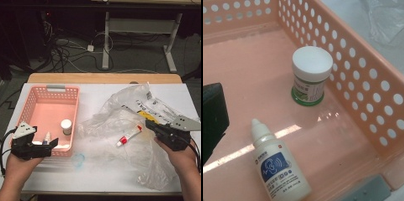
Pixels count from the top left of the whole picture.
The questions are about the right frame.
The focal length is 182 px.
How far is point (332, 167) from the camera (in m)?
0.172
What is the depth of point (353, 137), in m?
0.192
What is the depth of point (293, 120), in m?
0.198
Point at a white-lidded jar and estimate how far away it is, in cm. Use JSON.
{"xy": [311, 75], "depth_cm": 16.9}
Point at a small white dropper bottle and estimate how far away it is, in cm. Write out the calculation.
Pixel: (278, 167)
Edge pixels: (257, 172), (292, 155)
Apparent size = sqrt((292 - 257)^2 + (172 - 155)^2) = 39 px
Physical size: about 3.0 cm
Depth = focal length * physical size / apparent size = 182 * 3.0 / 39 = 14.0 cm
